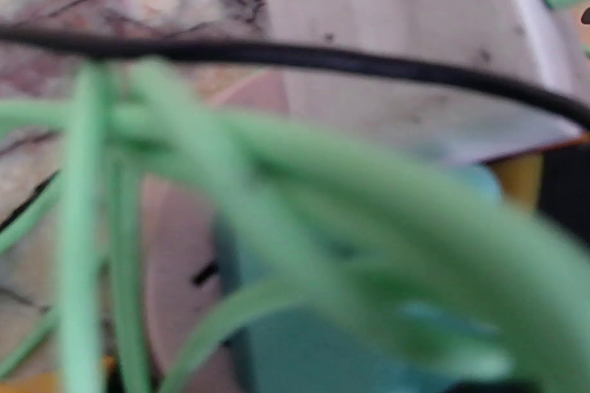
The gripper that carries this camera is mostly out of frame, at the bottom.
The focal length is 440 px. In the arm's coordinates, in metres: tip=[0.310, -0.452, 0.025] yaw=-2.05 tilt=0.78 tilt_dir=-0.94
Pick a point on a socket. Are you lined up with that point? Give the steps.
Socket: pixel (180, 261)
Going straight down, the gripper lands at: (219, 365)
Gap right in the image ≈ -0.010 m
Gap up in the image ≈ 0.024 m
Image right, in the arm's axes = (cos(yaw), sin(yaw)) = (cos(-2.05), sin(-2.05)) = (-0.461, -0.887)
Image up, in the arm's axes = (-sin(yaw), cos(yaw)) = (0.887, -0.461)
Move = gap right * image right + gap up * image up = -0.010 * (-0.461, -0.887) + 0.024 * (0.887, -0.461) = (0.026, -0.002) m
Target = tip + move = (0.310, -0.452) + (0.026, -0.002) = (0.336, -0.454) m
Length of the move = sqrt(0.026^2 + (-0.002)^2) = 0.026 m
Lined up (within 0.02 m)? 0.026 >= 0.02, so no
